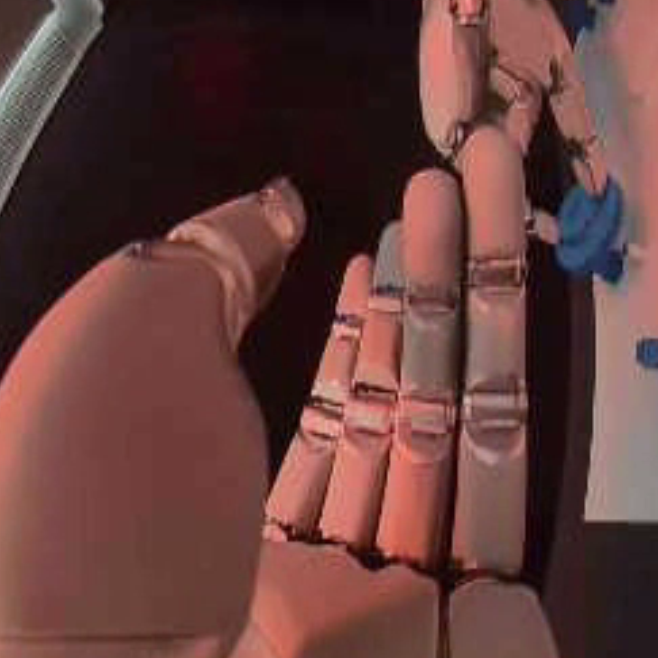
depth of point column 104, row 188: 93.8 centimeters
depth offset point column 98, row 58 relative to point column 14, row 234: 25.9 centimeters
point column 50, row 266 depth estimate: 87.9 centimeters
